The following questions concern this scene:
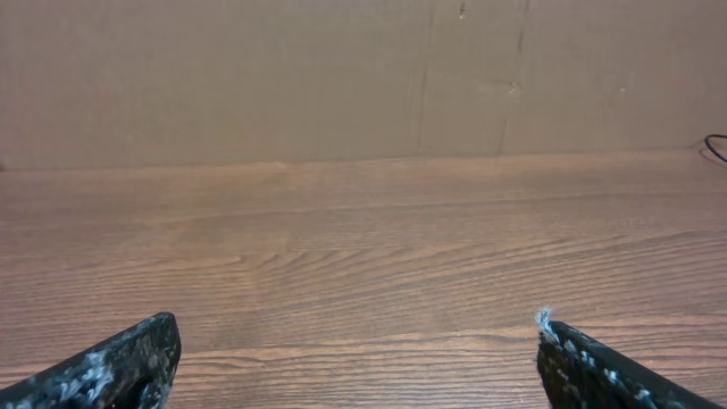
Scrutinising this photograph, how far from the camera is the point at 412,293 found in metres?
0.345

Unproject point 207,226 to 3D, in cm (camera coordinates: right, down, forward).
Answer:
(-18.9, 2.6, 44.2)

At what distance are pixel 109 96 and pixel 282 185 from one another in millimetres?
290

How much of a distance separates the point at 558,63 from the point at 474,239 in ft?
1.176

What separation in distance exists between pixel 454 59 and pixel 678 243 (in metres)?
0.376

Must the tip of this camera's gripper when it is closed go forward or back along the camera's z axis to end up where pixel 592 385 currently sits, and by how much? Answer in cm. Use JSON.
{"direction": "back", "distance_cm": 2.0}

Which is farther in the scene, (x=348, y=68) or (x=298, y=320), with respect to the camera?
(x=348, y=68)

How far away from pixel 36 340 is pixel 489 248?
16.65 inches

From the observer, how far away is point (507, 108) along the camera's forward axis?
60.9cm

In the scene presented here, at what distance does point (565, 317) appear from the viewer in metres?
0.321

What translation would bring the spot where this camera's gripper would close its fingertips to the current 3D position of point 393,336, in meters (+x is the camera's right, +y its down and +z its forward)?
(0.025, 0.074, 0.208)

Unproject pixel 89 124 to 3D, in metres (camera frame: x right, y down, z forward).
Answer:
(-0.419, -0.123, 0.556)

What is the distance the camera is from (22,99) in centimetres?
53.1

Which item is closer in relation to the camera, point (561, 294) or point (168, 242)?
point (561, 294)

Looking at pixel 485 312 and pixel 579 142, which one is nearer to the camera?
pixel 485 312

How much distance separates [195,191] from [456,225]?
0.359m

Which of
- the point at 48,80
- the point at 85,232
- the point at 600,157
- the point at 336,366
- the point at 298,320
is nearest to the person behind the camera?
the point at 336,366

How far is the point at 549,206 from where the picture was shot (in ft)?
1.601

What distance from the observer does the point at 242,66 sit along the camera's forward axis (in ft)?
1.765

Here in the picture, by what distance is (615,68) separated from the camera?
0.595 metres

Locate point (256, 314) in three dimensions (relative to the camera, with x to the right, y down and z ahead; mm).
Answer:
(-95, 96, 323)

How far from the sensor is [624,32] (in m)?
0.569

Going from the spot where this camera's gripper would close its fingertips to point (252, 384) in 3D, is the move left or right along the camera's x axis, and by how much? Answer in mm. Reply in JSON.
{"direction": "left", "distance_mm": 80}

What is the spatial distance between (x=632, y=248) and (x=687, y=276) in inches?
2.13

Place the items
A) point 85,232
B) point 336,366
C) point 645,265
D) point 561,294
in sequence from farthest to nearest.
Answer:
point 85,232, point 645,265, point 561,294, point 336,366

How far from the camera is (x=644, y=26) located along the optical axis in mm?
568

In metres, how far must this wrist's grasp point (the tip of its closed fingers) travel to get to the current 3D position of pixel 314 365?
0.207
